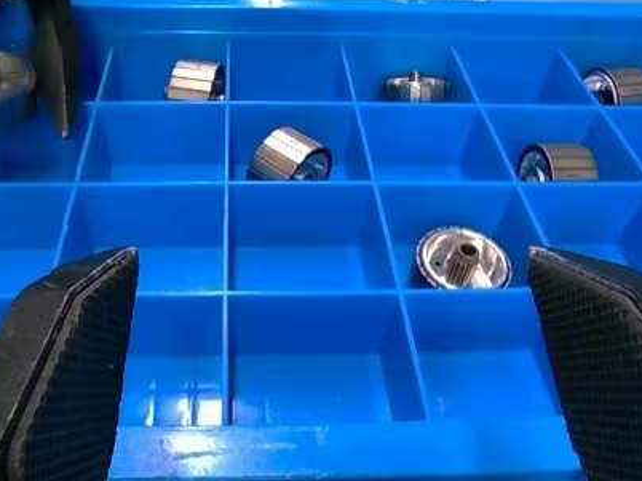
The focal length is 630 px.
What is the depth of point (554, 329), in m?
0.094
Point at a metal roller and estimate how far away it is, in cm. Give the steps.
Position in the image: (289, 155)
Opposite edges: (256, 153), (329, 153)
Span in pixels = 329 - 256 = 73 px
True span ~ 2.9 cm
Distance from the camera = focal length * true span / span in pixels = 630 * 2.9 / 73 = 25.0 cm
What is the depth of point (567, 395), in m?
0.090
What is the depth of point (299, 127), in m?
0.266
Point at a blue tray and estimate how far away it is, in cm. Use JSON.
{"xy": [304, 379], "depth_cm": 20.7}
